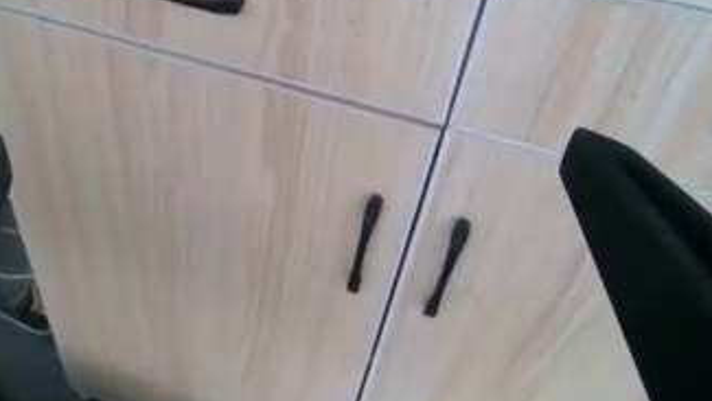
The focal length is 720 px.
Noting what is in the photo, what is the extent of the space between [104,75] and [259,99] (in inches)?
5.25

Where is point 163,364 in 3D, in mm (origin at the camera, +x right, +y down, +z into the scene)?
(-245, 209, 884)

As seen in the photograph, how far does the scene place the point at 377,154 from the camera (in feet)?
1.730

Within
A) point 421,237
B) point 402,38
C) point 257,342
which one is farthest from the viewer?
point 257,342

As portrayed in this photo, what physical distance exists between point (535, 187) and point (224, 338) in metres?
0.414

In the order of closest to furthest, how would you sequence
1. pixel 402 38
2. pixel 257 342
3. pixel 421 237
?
pixel 402 38 < pixel 421 237 < pixel 257 342

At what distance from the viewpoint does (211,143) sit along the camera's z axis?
1.863 feet

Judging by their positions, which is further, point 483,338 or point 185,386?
point 185,386

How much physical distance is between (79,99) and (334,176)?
223 mm

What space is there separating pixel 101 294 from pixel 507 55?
562 millimetres

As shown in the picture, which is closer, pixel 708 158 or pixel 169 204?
pixel 708 158

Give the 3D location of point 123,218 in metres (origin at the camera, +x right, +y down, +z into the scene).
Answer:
(-0.227, 0.018, 0.674)

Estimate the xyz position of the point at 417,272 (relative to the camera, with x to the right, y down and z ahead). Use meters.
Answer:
(0.047, 0.060, 0.607)

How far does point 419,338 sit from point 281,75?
0.293 meters

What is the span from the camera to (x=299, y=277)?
66.1 cm

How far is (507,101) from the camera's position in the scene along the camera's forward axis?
18.25 inches

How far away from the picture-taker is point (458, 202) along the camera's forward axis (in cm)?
53.8

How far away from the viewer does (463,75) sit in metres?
0.461

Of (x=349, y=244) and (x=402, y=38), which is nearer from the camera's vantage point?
(x=402, y=38)

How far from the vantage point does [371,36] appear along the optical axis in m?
0.457

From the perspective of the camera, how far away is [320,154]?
54.2 cm

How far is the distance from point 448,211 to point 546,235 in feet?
0.228

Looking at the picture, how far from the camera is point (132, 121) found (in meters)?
0.574
